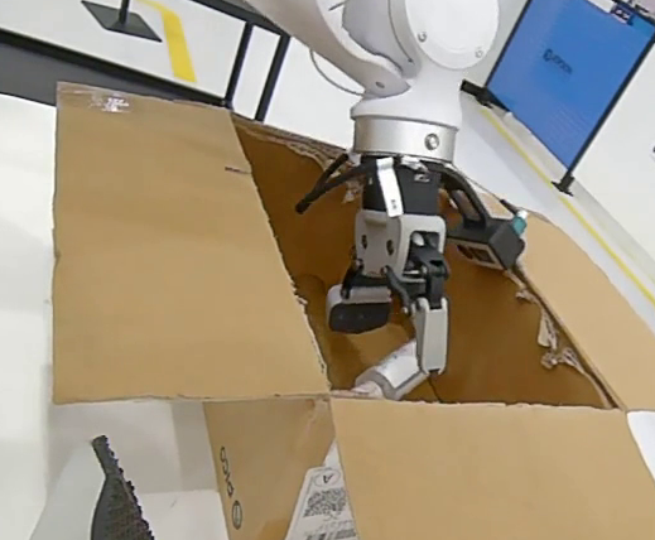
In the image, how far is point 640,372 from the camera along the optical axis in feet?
1.46

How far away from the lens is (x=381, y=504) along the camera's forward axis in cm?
27.5

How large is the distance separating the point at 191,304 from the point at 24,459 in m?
0.18

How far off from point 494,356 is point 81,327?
13.39 inches

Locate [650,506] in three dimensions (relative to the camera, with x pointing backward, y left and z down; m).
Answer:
(-0.330, -0.186, 0.143)

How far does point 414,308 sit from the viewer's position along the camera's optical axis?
17.70 inches

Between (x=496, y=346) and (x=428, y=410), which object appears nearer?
(x=428, y=410)

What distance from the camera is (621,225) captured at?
3737 mm

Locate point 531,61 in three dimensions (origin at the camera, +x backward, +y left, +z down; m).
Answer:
(-4.650, -1.401, -1.511)

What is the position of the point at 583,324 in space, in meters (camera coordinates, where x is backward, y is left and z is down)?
(-0.473, -0.192, 0.045)

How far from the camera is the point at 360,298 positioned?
1.641 ft

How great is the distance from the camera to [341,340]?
0.61 metres

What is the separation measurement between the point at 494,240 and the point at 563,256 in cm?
10.4

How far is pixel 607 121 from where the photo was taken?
3.97m

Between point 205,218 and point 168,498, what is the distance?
185 millimetres

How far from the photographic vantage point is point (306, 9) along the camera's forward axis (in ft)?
1.41

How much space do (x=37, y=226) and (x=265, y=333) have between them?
1.194 ft

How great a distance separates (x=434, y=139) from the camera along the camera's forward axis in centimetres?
44.9

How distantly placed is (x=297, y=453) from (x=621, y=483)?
0.630ft
